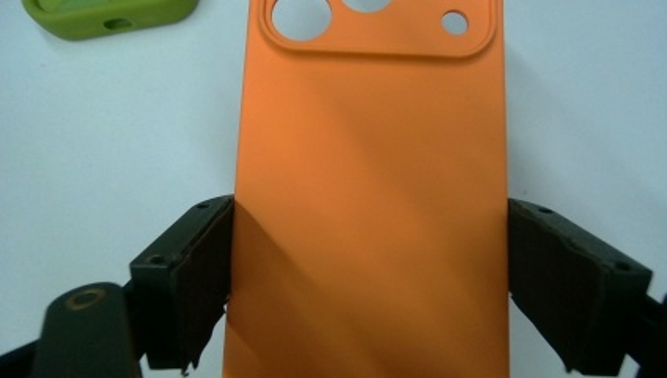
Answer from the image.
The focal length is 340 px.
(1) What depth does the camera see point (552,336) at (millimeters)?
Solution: approx. 67 millimeters
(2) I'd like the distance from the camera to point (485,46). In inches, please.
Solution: approx. 3.3 inches
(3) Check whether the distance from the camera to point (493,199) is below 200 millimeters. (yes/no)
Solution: yes
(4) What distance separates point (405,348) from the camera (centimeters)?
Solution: approx. 7.8 centimeters
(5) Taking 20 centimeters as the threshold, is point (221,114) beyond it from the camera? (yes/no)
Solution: no
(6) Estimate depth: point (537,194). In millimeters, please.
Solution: approx. 144 millimeters
